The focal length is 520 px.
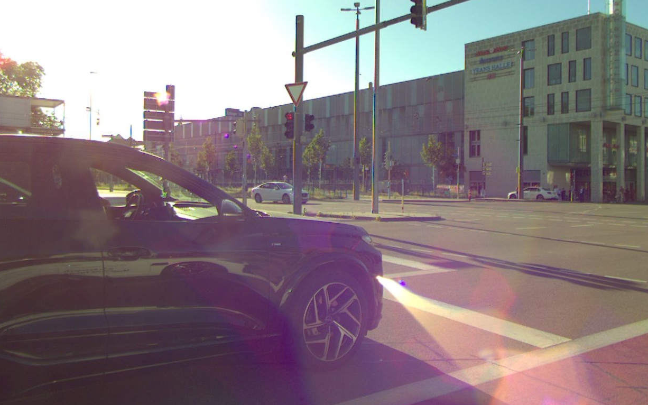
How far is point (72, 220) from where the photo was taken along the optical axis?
2944mm

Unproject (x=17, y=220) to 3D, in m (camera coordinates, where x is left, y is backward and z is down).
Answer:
(1.70, -2.75, 0.10)

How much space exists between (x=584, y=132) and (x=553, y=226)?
193 ft

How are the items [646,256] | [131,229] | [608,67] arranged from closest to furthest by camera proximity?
[131,229]
[646,256]
[608,67]

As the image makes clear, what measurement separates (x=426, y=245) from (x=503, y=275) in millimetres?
2823

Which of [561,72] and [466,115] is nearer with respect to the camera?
[561,72]

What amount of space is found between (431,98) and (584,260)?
239 feet

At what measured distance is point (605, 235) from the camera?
14.1 m

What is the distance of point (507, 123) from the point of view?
70889mm

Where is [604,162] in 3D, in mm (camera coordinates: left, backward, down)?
(-36822, -72673, -5298)

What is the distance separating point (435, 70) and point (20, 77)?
5737 cm

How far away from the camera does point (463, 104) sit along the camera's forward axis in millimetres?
75562

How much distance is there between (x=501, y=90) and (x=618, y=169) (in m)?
16.6

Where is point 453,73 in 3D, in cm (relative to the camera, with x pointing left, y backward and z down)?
(-1855, -7696, -1807)

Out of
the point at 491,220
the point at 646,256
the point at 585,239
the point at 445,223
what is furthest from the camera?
the point at 491,220

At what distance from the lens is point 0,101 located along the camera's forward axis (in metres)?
41.8

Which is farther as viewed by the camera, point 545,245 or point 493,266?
point 545,245

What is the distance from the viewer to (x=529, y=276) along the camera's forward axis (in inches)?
315

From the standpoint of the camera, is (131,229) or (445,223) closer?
(131,229)

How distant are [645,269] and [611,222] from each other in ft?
34.2

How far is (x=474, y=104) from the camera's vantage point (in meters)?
74.3

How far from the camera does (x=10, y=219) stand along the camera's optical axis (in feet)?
8.79

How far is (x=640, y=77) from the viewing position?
69.7 meters
